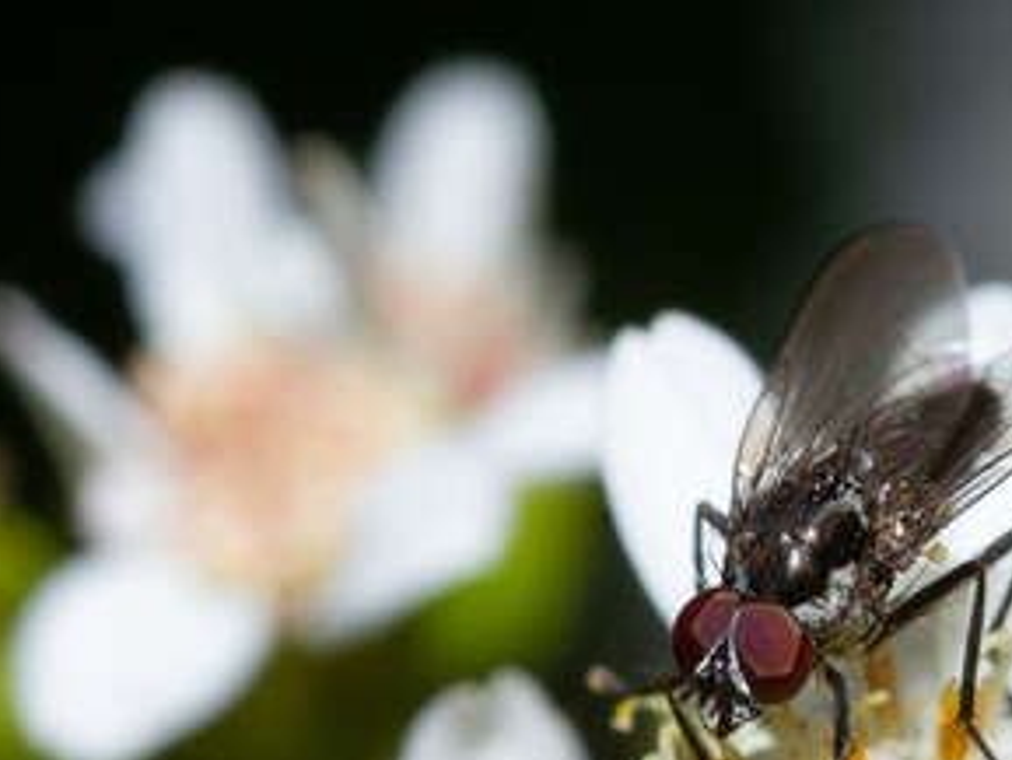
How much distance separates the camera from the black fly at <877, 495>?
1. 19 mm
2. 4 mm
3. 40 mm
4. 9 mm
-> 3
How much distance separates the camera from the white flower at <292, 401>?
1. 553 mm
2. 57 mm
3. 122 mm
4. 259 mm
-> 2
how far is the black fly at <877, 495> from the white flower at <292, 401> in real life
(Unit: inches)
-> 0.8 in
